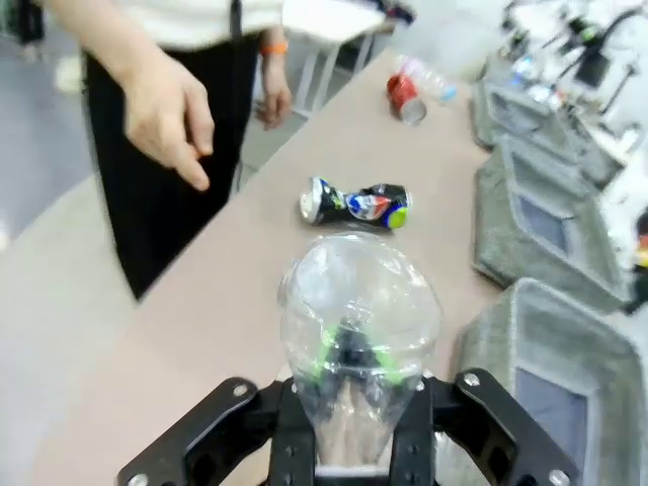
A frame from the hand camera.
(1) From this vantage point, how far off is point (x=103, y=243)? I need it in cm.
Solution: 131.5 cm
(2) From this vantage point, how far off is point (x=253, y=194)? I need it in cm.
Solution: 40.8 cm
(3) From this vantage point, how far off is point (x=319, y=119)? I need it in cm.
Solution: 55.5 cm
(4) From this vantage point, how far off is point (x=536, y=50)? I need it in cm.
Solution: 149.9 cm
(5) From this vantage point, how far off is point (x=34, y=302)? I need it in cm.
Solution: 106.0 cm
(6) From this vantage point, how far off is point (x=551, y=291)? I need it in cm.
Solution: 30.8 cm
